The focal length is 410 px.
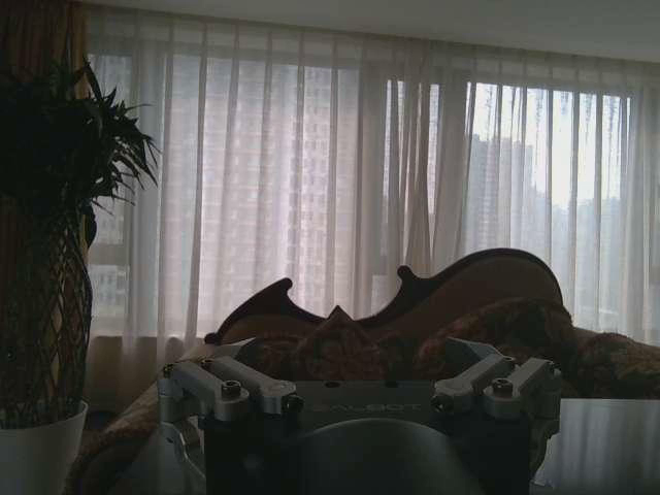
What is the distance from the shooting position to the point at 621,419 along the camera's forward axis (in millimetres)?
573

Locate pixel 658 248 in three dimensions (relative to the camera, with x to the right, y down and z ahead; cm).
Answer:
(218.4, -1.2, 266.3)

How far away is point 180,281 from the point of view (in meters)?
2.344

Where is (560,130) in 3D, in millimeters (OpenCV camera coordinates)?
(1492, -776, 2604)

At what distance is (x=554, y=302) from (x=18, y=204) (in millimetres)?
2174

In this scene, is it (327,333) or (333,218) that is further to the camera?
(333,218)

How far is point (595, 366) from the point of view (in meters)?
1.502

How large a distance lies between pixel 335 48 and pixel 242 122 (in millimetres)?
719

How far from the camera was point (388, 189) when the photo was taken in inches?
97.46

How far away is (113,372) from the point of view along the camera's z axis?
2.338 meters

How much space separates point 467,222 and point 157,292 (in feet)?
6.326

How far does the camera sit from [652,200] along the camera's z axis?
2668 mm

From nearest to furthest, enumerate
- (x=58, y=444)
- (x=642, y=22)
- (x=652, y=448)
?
1. (x=652, y=448)
2. (x=58, y=444)
3. (x=642, y=22)

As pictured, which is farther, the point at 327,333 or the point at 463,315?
the point at 463,315

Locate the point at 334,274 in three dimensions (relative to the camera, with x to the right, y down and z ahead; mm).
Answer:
(24, 147, 2431)

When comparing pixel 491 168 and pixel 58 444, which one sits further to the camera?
pixel 491 168

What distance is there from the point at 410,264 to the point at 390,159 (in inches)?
25.75

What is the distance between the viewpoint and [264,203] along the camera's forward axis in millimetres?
2396

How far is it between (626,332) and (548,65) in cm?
181.8

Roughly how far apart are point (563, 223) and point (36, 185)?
283.1cm

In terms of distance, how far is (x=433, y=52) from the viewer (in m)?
2.526

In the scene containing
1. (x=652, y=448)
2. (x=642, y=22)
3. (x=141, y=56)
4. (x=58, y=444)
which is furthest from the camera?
(x=141, y=56)

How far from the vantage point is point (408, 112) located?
248.6cm
